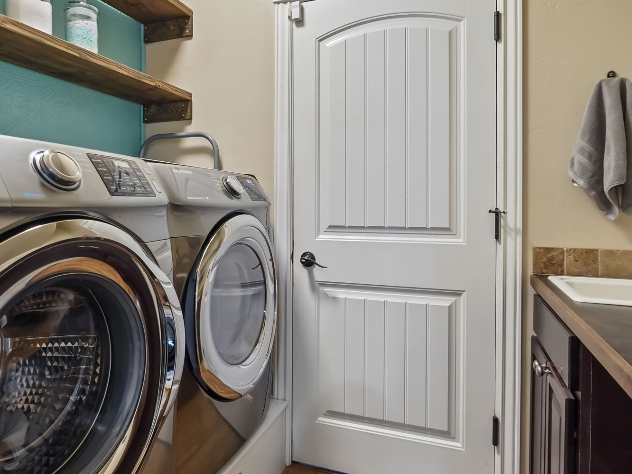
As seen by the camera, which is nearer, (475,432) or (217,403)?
(217,403)

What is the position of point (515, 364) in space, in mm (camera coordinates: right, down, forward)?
(703, 448, 1607)

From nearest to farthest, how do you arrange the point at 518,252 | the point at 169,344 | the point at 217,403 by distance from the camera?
the point at 169,344 → the point at 217,403 → the point at 518,252

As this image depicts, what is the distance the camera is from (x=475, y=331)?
5.38 feet

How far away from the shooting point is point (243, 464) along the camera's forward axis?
4.87 feet

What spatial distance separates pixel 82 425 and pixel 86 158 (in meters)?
0.58

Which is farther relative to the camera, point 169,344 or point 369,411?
point 369,411

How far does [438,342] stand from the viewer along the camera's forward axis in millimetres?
1678

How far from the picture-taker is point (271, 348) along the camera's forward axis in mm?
1641

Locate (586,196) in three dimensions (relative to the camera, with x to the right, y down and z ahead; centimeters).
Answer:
(92, -14, 154)

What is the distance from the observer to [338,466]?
1822mm

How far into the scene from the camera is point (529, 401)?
5.24 feet

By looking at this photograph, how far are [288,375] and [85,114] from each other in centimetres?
139

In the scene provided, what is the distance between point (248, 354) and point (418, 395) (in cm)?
68

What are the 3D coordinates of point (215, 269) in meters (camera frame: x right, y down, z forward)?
(-0.30, 0.10, 1.26)

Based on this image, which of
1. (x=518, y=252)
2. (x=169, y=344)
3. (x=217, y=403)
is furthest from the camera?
(x=518, y=252)

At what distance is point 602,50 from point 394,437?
1579mm

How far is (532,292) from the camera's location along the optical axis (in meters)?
1.59

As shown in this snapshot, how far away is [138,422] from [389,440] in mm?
1106

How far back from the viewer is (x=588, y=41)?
1519 mm

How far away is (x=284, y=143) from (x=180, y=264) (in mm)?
847

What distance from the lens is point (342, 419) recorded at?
5.97ft

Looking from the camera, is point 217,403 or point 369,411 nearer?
point 217,403
